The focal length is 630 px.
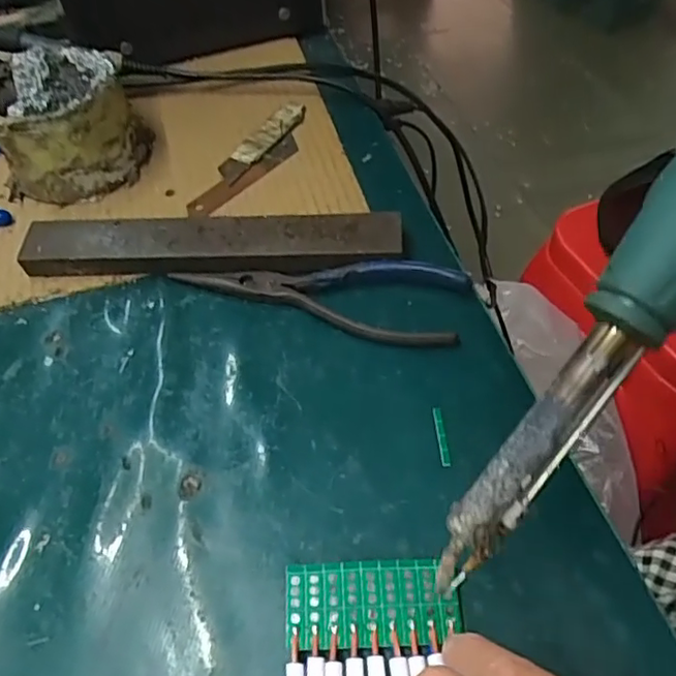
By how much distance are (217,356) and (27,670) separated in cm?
15.2

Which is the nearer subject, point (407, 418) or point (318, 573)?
point (318, 573)

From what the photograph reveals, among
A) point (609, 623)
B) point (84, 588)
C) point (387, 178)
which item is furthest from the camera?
point (387, 178)

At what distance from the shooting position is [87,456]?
0.289 m

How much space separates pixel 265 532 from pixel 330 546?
0.028 m

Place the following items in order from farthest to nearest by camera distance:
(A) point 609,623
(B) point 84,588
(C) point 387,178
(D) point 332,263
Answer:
1. (C) point 387,178
2. (D) point 332,263
3. (B) point 84,588
4. (A) point 609,623

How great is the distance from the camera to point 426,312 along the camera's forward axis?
1.066 ft

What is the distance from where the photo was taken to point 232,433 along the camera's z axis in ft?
0.951

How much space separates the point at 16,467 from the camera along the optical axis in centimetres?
28.8

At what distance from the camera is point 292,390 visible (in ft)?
0.990

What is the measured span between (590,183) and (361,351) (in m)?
1.521

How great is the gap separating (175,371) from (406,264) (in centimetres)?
13.0

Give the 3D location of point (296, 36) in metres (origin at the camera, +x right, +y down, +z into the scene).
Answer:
(-0.033, -0.234, 0.493)

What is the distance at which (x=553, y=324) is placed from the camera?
65.2 centimetres

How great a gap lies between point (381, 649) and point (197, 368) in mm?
157

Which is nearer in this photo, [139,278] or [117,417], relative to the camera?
[117,417]

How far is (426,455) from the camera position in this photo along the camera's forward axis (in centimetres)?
27.5

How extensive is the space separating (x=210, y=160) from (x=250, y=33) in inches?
5.43

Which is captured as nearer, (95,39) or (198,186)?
(198,186)

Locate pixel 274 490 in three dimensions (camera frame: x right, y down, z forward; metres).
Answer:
(-0.027, 0.065, 0.271)

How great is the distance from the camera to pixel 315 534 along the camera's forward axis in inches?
10.10

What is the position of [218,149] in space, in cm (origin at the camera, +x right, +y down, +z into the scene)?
(-7.9, -12.4, 41.9)

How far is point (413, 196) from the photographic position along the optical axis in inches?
14.88
